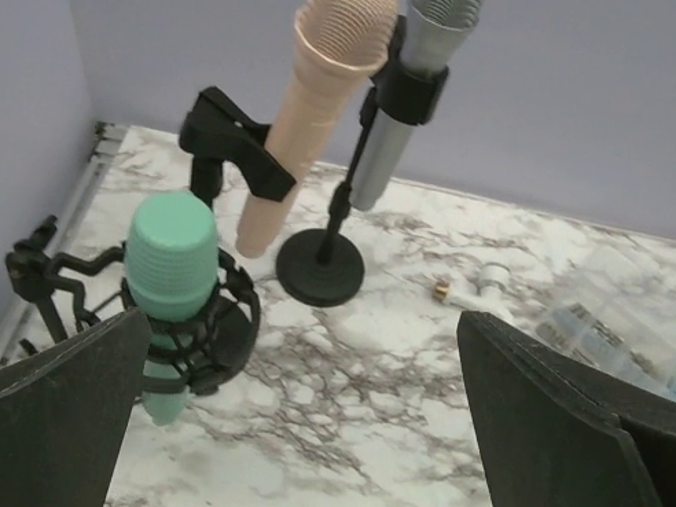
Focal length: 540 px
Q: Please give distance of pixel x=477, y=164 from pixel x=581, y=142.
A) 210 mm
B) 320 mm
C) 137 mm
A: C
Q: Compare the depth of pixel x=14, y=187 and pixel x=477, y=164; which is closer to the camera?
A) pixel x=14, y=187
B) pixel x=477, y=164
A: A
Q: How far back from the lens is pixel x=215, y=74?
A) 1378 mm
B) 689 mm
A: B
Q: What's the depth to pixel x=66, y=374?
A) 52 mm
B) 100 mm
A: B
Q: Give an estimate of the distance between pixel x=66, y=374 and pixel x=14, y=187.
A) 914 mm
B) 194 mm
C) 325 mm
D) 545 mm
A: D
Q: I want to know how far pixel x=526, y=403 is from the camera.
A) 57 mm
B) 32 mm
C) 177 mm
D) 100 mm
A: D
